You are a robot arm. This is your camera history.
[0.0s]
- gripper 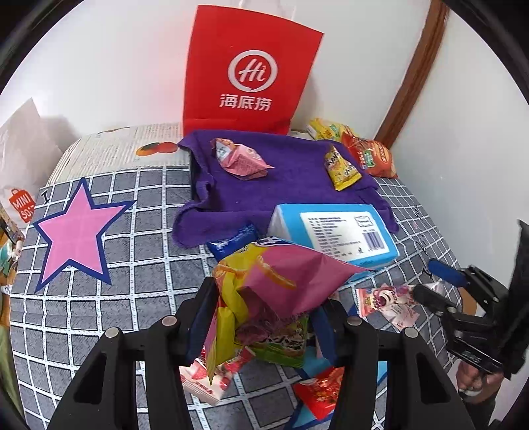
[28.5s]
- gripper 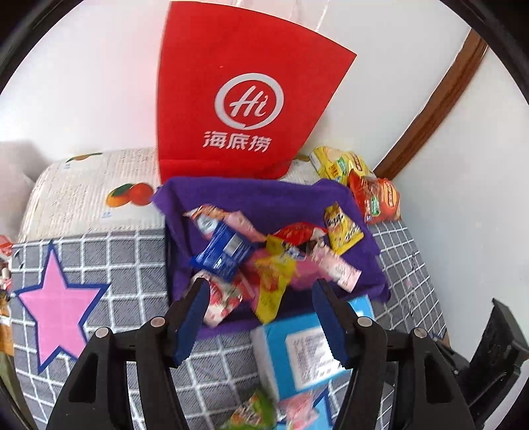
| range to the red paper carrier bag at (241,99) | 20 cm. |
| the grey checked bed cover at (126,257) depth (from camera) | 22 cm. |
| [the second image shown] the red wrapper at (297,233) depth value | 29 cm. |
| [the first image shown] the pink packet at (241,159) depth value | 27 cm. |
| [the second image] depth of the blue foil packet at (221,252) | 22 cm. |
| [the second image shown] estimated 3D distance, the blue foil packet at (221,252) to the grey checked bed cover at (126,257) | 13 cm. |
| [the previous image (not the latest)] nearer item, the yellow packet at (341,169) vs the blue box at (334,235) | The blue box. |
